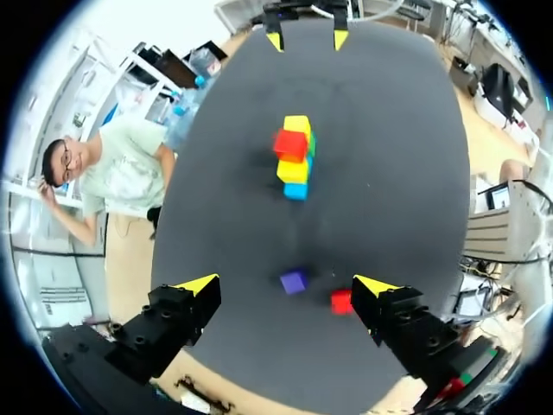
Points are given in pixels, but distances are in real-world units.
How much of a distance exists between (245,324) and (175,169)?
40.8 centimetres

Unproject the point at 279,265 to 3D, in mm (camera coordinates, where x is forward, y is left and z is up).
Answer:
(299, 9, -92)

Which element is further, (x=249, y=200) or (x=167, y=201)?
(x=167, y=201)

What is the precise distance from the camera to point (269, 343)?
0.282 metres

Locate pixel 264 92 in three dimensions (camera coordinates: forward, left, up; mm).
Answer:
(362, 47, 279)

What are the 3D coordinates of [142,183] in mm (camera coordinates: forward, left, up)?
(619, 634, 123)

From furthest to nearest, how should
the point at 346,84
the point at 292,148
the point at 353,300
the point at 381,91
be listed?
the point at 346,84 → the point at 381,91 → the point at 292,148 → the point at 353,300

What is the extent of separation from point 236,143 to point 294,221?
0.681 ft

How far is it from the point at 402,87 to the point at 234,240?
1.596ft

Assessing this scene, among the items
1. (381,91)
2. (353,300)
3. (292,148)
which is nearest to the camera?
(353,300)

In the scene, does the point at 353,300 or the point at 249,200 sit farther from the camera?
the point at 249,200

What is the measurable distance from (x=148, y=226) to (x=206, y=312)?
1966mm

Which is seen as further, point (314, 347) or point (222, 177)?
point (222, 177)

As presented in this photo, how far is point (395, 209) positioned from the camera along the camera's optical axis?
0.255 metres

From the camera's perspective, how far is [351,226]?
0.897 ft

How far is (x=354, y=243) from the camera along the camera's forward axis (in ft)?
0.881

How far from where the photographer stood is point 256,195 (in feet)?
1.077

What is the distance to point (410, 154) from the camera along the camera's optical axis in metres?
0.255

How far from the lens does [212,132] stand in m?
0.387

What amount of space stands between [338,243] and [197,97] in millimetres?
1377

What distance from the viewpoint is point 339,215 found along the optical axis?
0.281 m

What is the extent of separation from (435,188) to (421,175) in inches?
1.39

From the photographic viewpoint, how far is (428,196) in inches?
9.38
